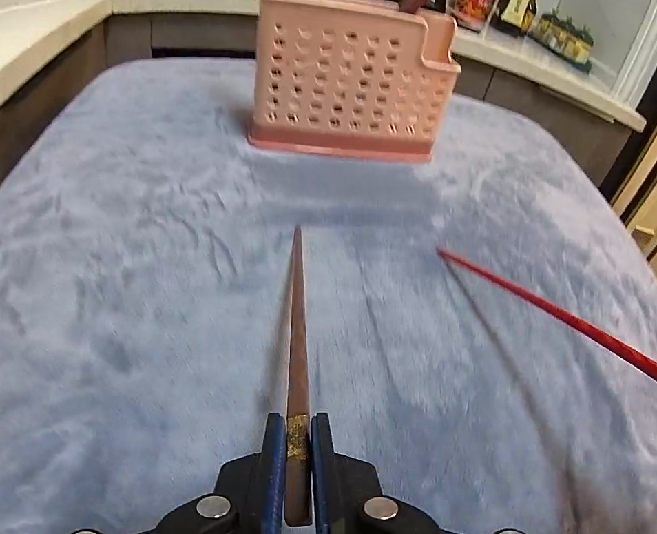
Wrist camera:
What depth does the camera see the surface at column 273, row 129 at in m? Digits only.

0.371

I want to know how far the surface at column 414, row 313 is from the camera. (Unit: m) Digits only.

0.273

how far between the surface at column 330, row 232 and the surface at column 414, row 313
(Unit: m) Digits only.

0.086

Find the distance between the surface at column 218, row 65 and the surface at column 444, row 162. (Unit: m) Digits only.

0.327

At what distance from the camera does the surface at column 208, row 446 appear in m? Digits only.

0.187

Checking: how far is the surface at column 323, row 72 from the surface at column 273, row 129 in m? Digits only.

0.071

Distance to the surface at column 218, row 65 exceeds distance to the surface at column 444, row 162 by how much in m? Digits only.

0.092

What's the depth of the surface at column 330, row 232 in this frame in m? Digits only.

0.311

